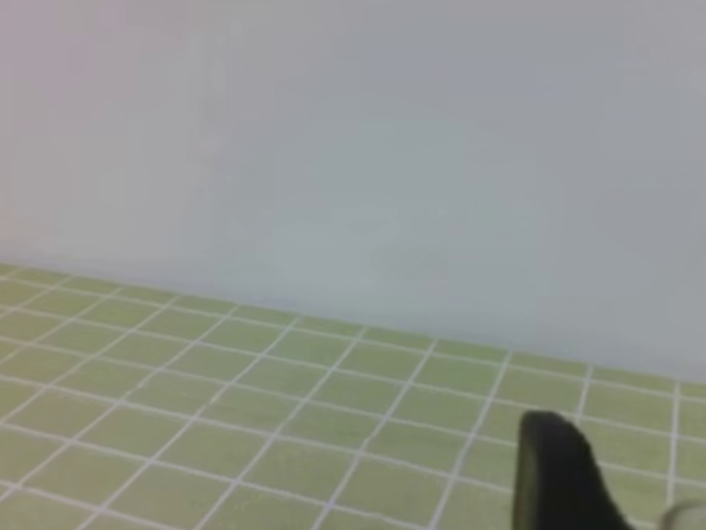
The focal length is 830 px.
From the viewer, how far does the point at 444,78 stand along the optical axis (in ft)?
1.584

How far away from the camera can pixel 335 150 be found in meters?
0.522

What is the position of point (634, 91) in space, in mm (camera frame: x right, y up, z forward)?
(150, 92, 451)

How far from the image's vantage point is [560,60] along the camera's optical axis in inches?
18.04

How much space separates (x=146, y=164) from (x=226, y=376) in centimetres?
17.6

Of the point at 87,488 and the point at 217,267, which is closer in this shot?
the point at 87,488

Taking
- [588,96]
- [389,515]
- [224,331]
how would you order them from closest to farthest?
1. [389,515]
2. [588,96]
3. [224,331]

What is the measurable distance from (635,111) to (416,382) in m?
0.192

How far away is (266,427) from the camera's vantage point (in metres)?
0.435

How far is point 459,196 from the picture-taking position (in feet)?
1.661

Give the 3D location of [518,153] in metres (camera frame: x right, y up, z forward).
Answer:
(0.096, 0.065, 0.484)

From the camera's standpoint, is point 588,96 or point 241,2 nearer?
point 588,96

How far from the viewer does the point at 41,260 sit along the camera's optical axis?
63.9 cm

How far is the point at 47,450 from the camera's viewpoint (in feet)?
1.357

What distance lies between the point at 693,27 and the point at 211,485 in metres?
0.331

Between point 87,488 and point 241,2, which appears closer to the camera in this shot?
point 87,488

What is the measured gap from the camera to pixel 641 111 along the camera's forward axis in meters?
0.454

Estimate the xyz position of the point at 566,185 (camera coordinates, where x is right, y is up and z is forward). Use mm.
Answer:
(123, 45, 482)

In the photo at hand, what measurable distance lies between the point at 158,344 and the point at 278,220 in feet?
0.372

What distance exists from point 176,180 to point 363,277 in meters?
0.146

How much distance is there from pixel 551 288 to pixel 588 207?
0.055 metres

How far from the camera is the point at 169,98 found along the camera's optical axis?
54.9cm

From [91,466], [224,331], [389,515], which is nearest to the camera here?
[389,515]
